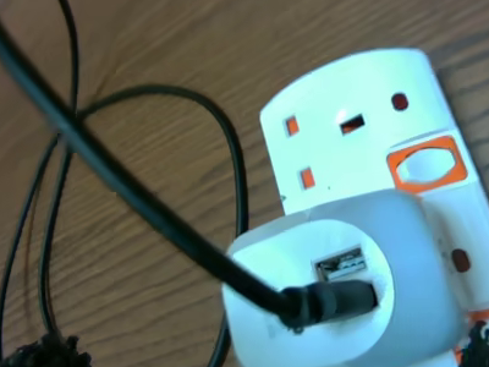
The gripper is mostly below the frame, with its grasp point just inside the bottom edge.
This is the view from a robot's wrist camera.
Compared with the jaws, is the white adapter at (366, 239) on the left or the right? Reply in plain English. Right.
